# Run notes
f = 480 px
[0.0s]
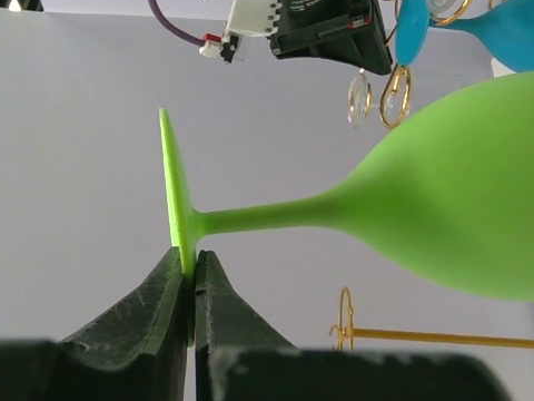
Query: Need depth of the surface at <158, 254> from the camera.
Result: approx. 0.744 m
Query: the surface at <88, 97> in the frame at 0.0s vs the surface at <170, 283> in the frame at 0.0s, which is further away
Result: the surface at <88, 97> in the frame at 0.0s
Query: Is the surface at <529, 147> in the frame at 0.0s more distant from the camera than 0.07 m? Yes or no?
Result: yes
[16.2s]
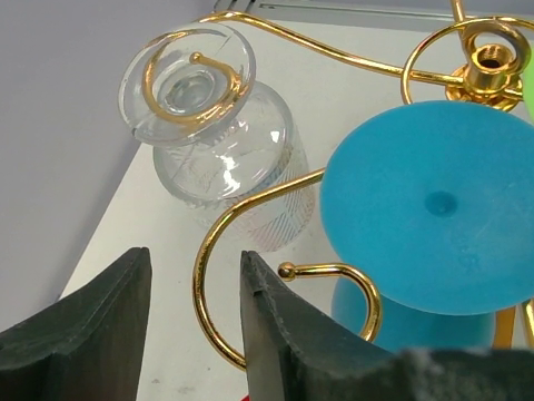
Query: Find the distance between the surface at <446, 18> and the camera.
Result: approx. 0.631 m
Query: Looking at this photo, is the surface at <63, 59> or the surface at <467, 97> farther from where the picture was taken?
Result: the surface at <63, 59>
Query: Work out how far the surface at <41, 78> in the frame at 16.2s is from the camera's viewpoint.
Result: approx. 0.459 m
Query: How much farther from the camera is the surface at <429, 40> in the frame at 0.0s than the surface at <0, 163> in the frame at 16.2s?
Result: 0.597 m
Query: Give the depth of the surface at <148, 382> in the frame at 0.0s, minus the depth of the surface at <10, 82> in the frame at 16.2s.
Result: -0.367 m
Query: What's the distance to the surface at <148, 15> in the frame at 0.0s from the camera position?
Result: approx. 0.995 m
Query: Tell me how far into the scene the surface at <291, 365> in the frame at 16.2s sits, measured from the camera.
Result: approx. 0.065 m
